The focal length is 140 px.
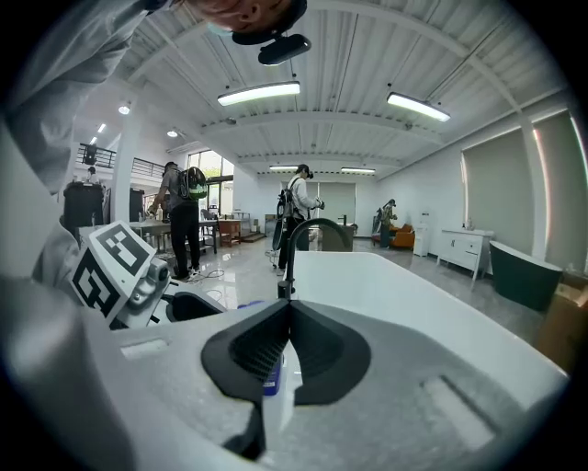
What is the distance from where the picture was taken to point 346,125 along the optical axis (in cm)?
243.4

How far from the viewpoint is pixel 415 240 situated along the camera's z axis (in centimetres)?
304.0

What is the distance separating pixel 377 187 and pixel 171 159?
994.3 cm

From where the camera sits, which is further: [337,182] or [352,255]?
[337,182]

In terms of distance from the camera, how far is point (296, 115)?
6.968 ft

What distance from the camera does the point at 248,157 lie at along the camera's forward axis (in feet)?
13.667

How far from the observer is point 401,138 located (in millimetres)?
2425

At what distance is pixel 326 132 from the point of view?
2.776 m

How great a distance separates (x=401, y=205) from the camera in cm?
392.7

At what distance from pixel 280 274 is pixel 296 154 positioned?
145.26 inches

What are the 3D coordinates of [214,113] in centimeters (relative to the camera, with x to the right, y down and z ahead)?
(-147.6, -232.7, 200.3)

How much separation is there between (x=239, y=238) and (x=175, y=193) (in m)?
2.958

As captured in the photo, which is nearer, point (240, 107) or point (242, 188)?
point (240, 107)

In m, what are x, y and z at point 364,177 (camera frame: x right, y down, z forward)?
(2.915, -2.208, 4.885)

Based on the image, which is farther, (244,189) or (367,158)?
(244,189)

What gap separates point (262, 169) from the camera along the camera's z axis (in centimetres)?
467.4

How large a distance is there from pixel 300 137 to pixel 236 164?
7.805ft
